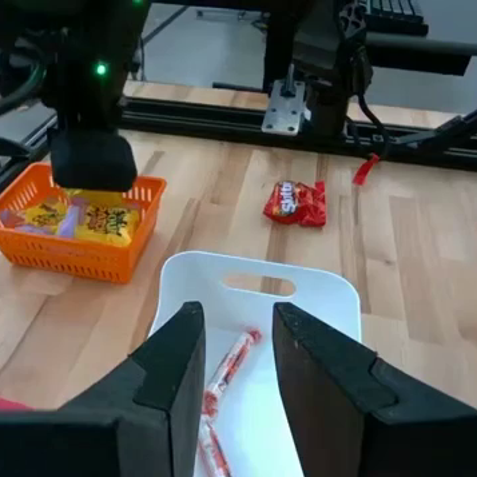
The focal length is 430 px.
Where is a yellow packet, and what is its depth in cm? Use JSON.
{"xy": [108, 222], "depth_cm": 41.6}
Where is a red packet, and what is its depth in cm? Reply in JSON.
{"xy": [295, 206], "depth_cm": 47.1}
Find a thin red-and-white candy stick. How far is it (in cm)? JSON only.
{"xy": [251, 336], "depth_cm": 35.2}
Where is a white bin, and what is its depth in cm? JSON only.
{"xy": [251, 425], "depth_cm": 30.1}
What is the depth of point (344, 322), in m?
0.30
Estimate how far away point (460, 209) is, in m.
0.50
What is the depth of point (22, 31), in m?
0.26
